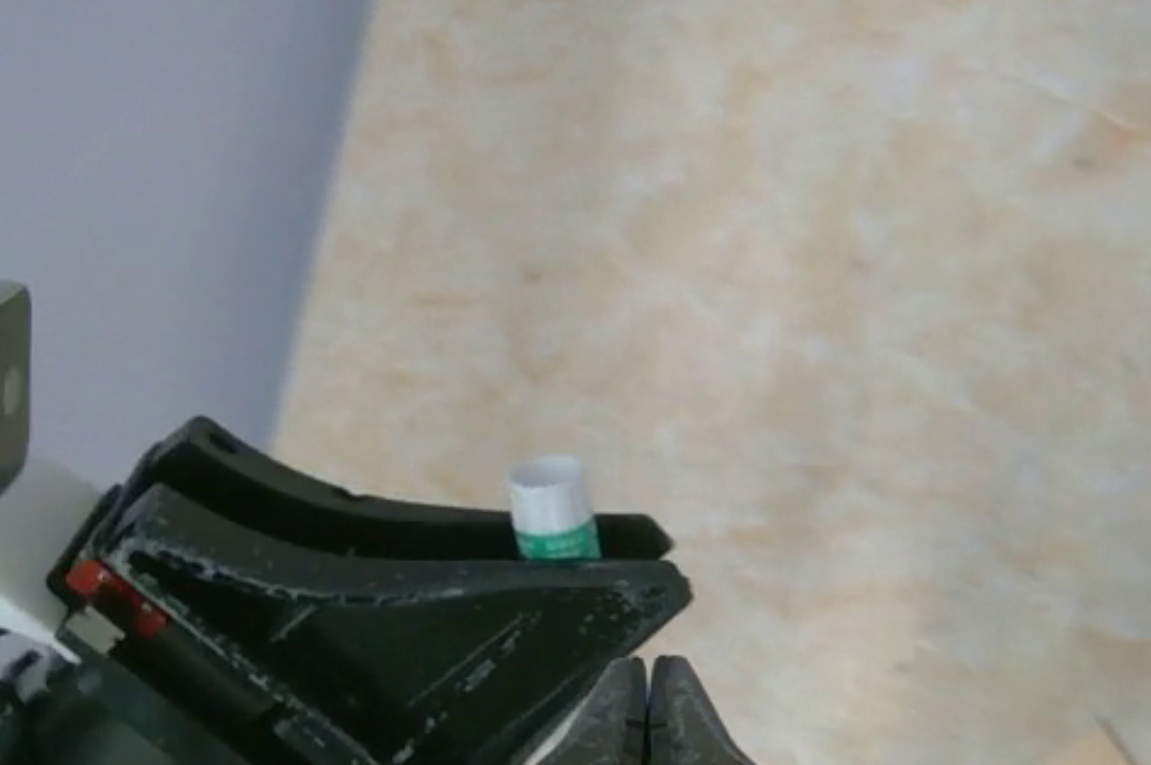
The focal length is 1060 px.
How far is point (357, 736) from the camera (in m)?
0.231
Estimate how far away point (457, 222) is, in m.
0.656
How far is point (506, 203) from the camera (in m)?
0.629
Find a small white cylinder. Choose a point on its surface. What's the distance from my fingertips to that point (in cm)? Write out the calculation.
Where the fingertips would meet: at (650, 674), depth ≈ 14.9 cm
Small white cylinder: at (552, 498), depth ≈ 24.5 cm
Ahead = object depth − fingertip depth = 24.5 − 14.9 = 9.6 cm
Right of the fingertips ≈ -2.5 cm
Down from the fingertips ≈ -2.7 cm
Straight-line distance = √(ahead² + right² + down²) = √(9.6² + (-2.5)² + (-2.7)²) = 10.3 cm
